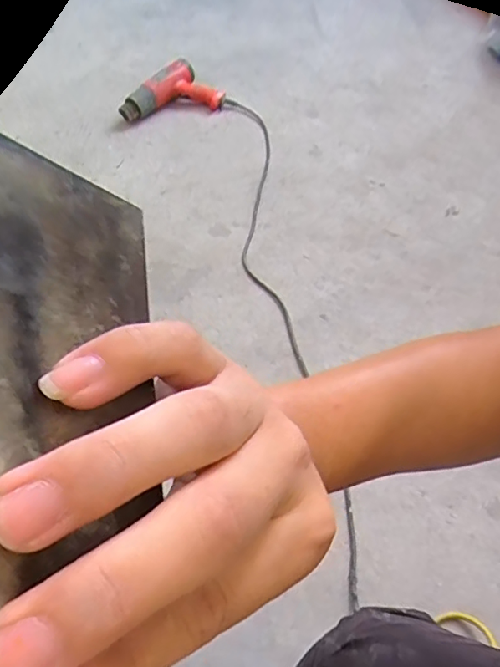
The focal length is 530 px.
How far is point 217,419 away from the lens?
0.435ft

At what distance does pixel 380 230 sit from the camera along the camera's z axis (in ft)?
3.73

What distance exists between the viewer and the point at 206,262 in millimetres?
1063

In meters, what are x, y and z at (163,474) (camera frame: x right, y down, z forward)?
(-0.020, 0.032, 0.122)

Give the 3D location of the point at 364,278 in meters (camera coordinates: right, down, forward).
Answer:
(0.225, -0.108, 1.051)

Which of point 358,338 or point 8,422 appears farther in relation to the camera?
point 358,338

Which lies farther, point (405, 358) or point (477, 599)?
point (477, 599)

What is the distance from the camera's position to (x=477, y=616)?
0.69 m

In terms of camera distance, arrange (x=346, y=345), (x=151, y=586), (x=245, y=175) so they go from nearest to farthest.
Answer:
(x=151, y=586) → (x=346, y=345) → (x=245, y=175)

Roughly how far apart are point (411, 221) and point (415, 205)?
58mm

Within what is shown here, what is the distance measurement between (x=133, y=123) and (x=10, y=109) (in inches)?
13.60

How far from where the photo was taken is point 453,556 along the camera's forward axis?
733 mm

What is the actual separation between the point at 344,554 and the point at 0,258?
27.34 inches

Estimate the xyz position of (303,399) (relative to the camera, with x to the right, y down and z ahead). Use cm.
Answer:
(2.5, 3.1, 25.2)

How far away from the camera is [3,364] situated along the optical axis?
0.12 metres

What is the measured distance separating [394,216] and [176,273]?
48.3cm

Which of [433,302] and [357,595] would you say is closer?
[357,595]

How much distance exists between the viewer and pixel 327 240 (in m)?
1.11

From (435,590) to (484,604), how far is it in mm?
64

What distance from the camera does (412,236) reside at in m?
1.11

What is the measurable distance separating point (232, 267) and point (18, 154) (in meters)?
0.92

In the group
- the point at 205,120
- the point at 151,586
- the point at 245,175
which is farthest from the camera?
the point at 205,120

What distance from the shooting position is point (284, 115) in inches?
55.20
